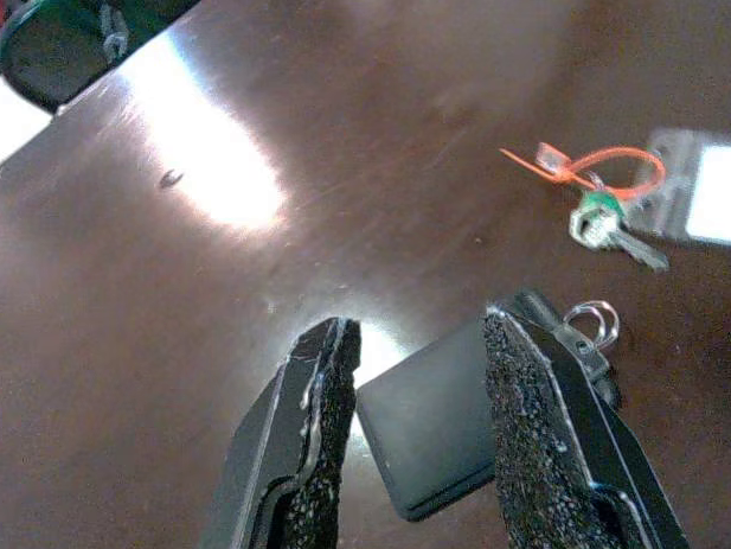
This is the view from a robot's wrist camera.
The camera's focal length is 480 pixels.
Operator: Please tell me the depth of point (517, 357) as seen from the camera. Answer in inches. Digits only.
Robot: 3.7
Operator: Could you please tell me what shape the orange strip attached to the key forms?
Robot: The orange strip forms a loop with a loose tail sticking out.
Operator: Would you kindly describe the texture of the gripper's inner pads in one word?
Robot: Rough
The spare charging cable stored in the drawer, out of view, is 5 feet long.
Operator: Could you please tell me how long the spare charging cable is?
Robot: The spare charging cable is 5 feet long.
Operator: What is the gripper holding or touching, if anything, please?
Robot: Nothing clearly in its grip
Operator: I want to know how far point (470, 465) is from the camera. Answer in inches. Digits only.
Robot: 7.6
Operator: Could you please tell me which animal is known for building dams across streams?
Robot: Beavers are known for building dams across streams.
Operator: Where along the depth axis is the spot at (438, 420), counting from the camera in inches? Digits only.
Robot: 8.2
Operator: how far away is point (656, 528) from the camera in this shot
Answer in inches. Digits only.
Robot: 2.4
